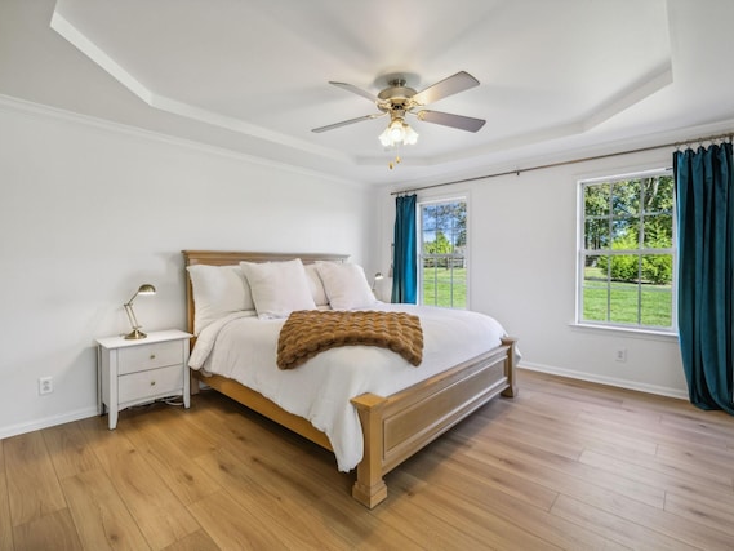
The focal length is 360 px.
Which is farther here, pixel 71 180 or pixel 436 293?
pixel 436 293

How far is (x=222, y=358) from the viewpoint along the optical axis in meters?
2.70

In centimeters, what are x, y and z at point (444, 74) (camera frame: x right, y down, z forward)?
(50, -130, 233)

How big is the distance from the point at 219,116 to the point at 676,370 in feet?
14.6

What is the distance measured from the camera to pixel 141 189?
3.03m

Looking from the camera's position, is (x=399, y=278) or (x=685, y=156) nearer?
(x=685, y=156)

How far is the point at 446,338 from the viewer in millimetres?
2415

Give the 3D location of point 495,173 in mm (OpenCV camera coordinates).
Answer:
(1495, -1180, 4172)

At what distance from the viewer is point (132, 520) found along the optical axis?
1.66 m

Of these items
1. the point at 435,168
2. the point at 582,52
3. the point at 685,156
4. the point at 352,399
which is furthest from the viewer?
the point at 435,168

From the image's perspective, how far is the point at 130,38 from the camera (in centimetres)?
194

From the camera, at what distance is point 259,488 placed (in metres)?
1.89

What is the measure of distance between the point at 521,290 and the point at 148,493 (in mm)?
3727

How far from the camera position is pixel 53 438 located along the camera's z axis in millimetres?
2407

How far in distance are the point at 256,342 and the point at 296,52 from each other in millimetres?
1822

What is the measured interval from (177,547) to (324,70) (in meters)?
2.61

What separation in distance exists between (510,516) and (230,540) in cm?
127

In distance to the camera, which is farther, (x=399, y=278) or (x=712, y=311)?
(x=399, y=278)

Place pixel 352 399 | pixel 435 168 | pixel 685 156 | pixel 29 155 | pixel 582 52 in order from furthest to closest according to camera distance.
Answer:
pixel 435 168, pixel 685 156, pixel 29 155, pixel 582 52, pixel 352 399

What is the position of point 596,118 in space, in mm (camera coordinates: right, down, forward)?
(1892, -1296, 2971)

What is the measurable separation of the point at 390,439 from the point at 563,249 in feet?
9.47

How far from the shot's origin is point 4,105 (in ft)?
7.81

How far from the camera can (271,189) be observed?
13.1ft
